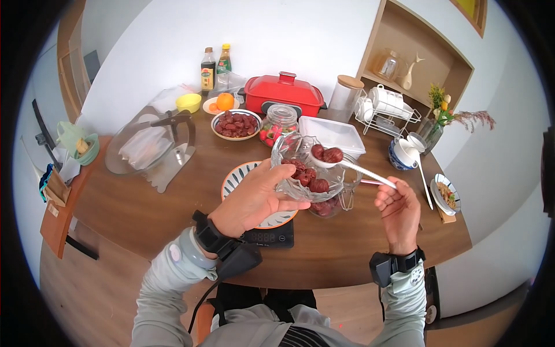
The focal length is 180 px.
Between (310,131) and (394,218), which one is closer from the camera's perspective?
(394,218)

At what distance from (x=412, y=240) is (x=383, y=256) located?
53 millimetres

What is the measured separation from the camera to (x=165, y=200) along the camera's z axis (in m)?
0.379

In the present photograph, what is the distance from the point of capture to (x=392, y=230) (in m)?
0.243

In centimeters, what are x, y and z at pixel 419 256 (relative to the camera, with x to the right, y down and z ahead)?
(22.6, 14.1, 20.9)

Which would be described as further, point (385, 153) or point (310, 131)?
point (385, 153)

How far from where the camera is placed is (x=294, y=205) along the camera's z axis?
10.58 inches

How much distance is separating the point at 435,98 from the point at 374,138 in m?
0.423

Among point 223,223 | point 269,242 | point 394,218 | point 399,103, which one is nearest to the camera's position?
point 223,223

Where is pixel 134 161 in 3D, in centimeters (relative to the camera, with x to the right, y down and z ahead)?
(-40.7, -2.9, 35.4)

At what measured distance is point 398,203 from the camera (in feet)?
0.858

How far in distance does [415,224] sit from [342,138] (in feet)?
1.622

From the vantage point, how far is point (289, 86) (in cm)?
63.0

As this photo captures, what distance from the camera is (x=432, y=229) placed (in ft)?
1.561

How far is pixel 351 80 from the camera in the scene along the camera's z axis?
1.720 feet

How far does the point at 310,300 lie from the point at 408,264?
40.8 centimetres

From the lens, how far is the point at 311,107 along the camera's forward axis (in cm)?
65.5

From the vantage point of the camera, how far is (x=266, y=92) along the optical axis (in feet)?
2.019

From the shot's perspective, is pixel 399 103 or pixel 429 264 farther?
pixel 399 103

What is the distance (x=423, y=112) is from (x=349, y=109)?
67.2 centimetres

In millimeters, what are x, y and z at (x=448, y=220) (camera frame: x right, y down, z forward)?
(669, 197, 469)

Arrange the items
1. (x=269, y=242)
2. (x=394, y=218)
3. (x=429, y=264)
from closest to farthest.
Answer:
(x=394, y=218)
(x=269, y=242)
(x=429, y=264)

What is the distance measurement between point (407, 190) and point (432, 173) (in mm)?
772
